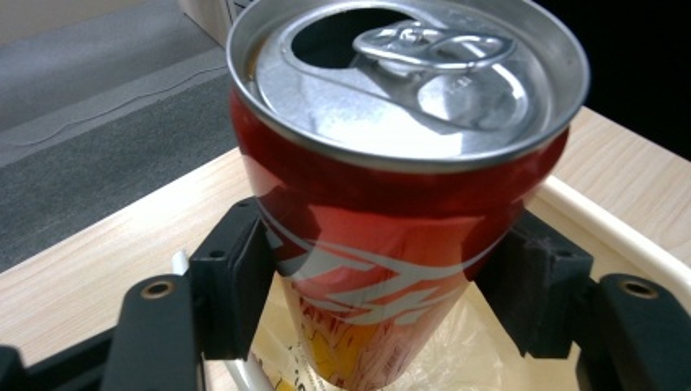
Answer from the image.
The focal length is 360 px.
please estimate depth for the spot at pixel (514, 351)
9.8in.
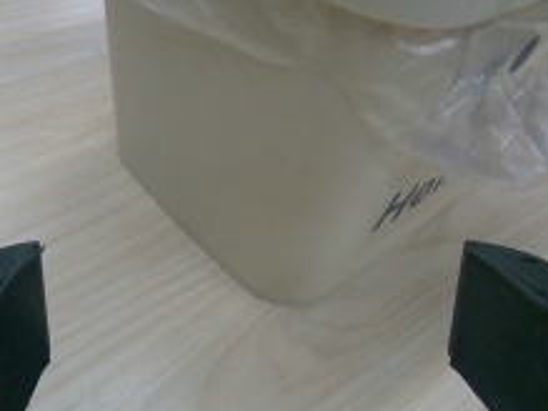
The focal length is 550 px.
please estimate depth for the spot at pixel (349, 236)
8.3in.
